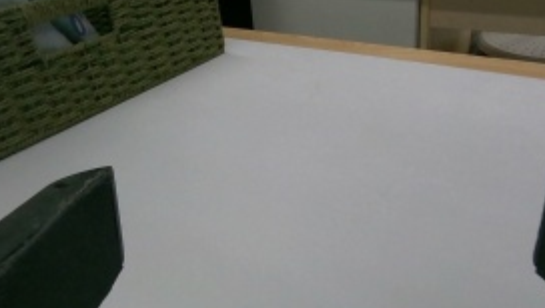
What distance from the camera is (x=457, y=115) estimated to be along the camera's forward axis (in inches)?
14.25

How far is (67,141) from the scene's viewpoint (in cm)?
41.6

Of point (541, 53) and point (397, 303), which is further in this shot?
point (541, 53)

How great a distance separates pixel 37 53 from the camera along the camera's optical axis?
0.398 metres

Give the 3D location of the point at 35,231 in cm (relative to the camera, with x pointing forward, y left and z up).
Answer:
(6.8, 3.7, -1.2)

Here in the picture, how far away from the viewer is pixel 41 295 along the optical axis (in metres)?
0.068

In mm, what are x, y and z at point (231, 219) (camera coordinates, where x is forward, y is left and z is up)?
(286, 26, -43)

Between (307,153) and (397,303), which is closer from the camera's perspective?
(397,303)

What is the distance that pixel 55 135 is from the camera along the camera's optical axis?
1.408 feet

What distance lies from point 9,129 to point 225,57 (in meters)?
0.264

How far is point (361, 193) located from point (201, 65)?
330mm

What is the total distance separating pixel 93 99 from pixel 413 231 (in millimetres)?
346

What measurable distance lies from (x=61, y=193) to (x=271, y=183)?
0.237 m

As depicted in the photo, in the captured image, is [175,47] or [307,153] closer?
[307,153]

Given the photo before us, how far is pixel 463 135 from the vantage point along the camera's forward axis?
13.18 inches

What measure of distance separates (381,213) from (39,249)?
229 millimetres

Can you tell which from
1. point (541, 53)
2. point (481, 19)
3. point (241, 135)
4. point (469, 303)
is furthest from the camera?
point (541, 53)

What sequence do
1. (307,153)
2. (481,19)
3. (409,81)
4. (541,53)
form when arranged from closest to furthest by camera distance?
1. (307,153)
2. (409,81)
3. (481,19)
4. (541,53)

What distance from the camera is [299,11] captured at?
177.4 centimetres

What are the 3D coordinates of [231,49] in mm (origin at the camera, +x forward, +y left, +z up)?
(590, 54, 142)

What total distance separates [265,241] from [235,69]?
304mm

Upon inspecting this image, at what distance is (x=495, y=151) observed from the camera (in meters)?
0.311

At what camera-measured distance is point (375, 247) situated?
0.247 m
